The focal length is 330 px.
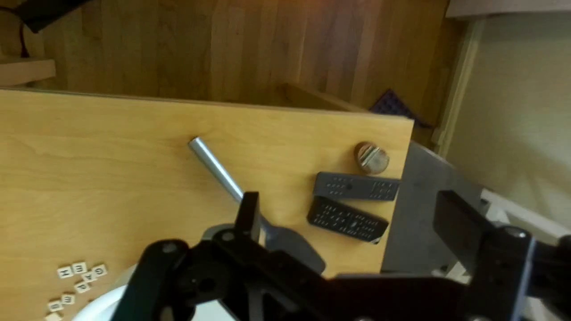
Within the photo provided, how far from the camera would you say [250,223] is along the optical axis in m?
0.127

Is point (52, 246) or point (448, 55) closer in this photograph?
point (52, 246)

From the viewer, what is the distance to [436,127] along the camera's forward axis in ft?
4.934

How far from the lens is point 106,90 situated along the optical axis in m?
1.177

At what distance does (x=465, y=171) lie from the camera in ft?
4.334

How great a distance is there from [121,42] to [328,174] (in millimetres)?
978

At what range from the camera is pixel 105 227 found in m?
0.533

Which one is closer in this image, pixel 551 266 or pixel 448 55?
pixel 551 266

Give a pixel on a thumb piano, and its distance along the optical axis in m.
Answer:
[372, 158], 0.551 m

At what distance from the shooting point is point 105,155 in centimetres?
49.4

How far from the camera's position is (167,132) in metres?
0.497

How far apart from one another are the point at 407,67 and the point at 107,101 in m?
1.248

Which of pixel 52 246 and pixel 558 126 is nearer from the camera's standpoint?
pixel 52 246

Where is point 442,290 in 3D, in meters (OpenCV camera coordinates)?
(0.043, 0.035, 0.091)

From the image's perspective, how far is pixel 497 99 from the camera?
3.876ft

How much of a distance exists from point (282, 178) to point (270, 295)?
46.5 centimetres

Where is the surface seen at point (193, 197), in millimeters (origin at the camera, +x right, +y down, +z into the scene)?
(-156, 58, 542)

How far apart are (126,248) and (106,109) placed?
236mm
